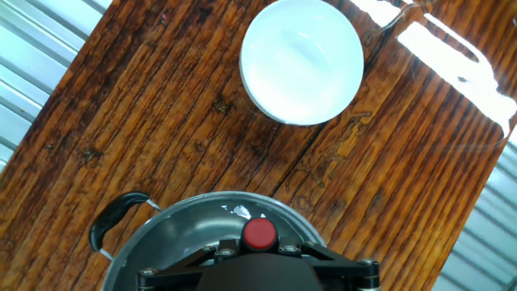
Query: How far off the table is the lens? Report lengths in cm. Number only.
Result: 49.6
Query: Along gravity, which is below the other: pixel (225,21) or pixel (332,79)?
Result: pixel (225,21)
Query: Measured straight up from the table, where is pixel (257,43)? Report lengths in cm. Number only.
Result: 2.8
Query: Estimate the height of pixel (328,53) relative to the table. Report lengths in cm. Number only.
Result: 2.7
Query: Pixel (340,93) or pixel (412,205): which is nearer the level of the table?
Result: pixel (412,205)
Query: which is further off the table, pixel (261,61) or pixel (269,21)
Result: pixel (269,21)
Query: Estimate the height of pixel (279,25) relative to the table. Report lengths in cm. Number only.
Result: 3.1
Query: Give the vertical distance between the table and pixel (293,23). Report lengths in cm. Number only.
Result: 3.5
